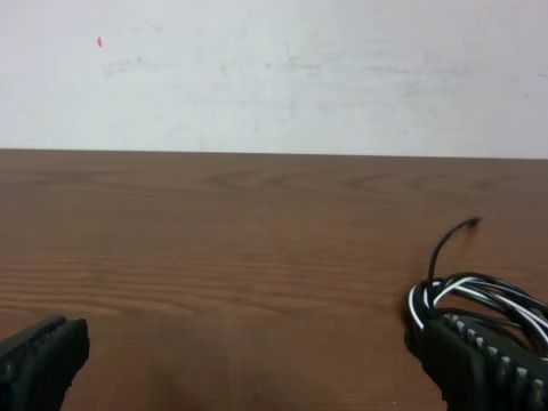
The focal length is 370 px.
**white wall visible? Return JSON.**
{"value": true}

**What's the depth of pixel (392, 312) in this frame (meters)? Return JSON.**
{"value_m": 0.33}

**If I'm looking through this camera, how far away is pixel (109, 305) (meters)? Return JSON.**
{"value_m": 0.32}

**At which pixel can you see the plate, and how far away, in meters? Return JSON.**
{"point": null, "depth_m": null}

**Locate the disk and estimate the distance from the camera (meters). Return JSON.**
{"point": null, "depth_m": null}

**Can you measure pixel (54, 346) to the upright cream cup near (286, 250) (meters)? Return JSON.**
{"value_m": null}

